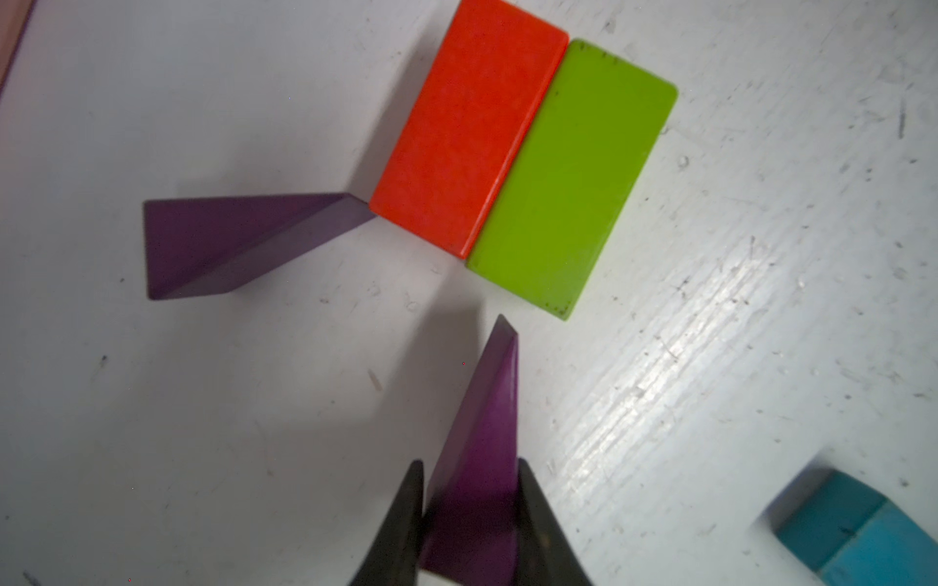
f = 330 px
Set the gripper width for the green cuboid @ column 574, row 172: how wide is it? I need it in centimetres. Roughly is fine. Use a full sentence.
Side to side, the width of the green cuboid @ column 574, row 172 is about 3 centimeters.
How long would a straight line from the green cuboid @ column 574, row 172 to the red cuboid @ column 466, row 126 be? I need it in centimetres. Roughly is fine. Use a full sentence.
The Euclidean distance from the green cuboid @ column 574, row 172 to the red cuboid @ column 466, row 126 measures 3 centimeters.
